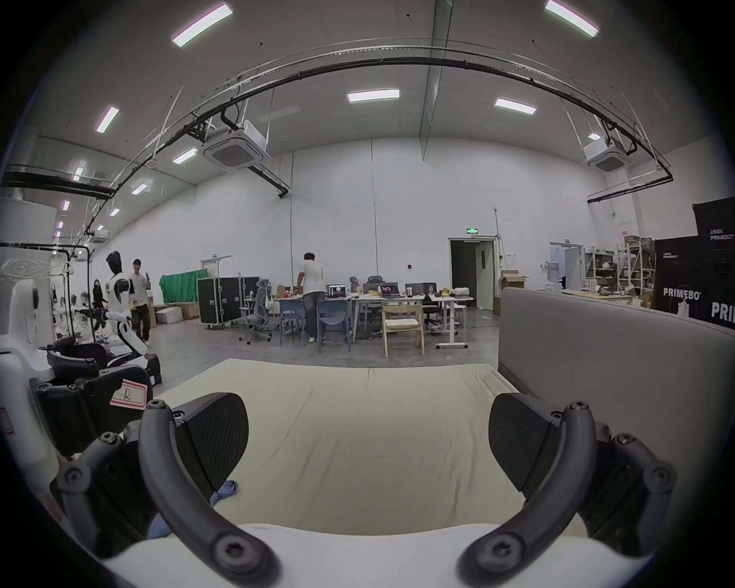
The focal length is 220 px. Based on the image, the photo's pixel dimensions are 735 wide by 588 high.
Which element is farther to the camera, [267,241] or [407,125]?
[267,241]

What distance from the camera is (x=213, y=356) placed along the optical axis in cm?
279.2

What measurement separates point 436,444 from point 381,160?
6803 mm

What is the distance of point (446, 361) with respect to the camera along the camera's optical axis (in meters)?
2.586

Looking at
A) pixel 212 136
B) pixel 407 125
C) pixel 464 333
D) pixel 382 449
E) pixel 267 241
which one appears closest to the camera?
pixel 382 449

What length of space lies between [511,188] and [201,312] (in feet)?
31.062

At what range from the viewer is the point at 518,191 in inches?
208.42

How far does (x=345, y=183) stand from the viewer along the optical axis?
5886 millimetres

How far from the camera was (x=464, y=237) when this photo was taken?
565.7 centimetres

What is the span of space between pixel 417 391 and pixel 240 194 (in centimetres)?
809.4

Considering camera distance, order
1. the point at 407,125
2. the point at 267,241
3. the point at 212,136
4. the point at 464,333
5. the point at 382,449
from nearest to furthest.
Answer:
1. the point at 382,449
2. the point at 212,136
3. the point at 464,333
4. the point at 407,125
5. the point at 267,241

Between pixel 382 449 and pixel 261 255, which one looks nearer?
pixel 382 449

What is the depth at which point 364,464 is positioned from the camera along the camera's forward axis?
566 millimetres

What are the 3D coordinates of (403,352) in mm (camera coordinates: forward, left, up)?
(3060, -523, -846)

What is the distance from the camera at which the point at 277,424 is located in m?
0.768

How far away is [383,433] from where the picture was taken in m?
0.725

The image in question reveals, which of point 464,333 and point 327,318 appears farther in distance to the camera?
point 464,333

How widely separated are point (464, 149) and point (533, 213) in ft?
9.743

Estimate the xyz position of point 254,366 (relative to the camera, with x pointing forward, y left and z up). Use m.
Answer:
(1.394, 0.823, -0.524)

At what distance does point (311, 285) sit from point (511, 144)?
7.716m

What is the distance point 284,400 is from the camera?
0.967 meters

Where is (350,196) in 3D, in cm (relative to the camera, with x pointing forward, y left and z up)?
(590.6, 50.7, 282.4)

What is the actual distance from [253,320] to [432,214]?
5192 mm
